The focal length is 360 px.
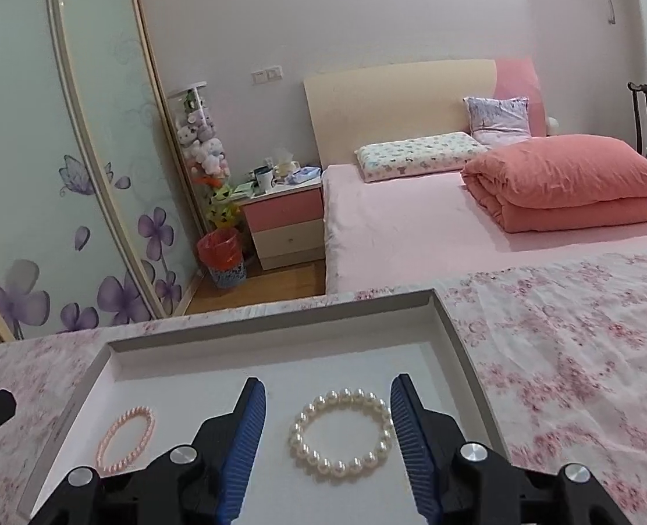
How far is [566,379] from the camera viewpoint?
204 mm

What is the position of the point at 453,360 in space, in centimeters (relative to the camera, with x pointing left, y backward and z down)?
(-9.2, -23.6, 6.8)

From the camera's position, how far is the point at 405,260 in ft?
3.34

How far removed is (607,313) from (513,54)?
2257mm

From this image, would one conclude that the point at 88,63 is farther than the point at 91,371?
Yes

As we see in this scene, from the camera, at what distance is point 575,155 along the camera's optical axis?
930 mm

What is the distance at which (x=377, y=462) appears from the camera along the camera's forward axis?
0.612 ft

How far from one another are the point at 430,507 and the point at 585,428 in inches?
7.21

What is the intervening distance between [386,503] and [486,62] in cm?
230.4

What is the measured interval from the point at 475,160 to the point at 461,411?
1.26 m

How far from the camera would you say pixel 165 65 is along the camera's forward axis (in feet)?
6.05

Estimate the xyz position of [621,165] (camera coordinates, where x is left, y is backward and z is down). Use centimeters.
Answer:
(-97.7, -85.4, -35.0)

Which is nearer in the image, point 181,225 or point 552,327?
point 552,327

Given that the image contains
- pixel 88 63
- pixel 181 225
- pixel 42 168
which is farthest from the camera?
pixel 181 225

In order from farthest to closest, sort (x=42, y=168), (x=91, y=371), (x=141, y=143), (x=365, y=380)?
1. (x=141, y=143)
2. (x=42, y=168)
3. (x=91, y=371)
4. (x=365, y=380)

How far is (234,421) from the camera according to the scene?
0.09 meters

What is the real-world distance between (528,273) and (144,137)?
1976 millimetres

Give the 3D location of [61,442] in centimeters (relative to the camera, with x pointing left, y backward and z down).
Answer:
(22.0, -21.1, 14.3)

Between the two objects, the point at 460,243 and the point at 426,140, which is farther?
the point at 426,140

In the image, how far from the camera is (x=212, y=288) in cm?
205.0

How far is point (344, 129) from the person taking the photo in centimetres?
197.6

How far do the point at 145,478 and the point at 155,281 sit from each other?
1778mm

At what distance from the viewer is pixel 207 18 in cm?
172.5
